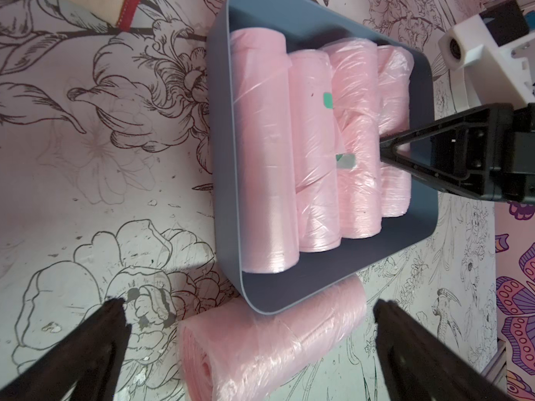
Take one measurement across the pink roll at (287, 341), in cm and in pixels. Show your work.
True span ≈ 11.9 cm
Edge pixels: (181, 363), (353, 329)
Apparent span = √((353 − 181)² + (363 − 329)²) = 175 px
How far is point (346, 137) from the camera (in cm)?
18.8
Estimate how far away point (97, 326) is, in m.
0.079
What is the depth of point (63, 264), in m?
0.128
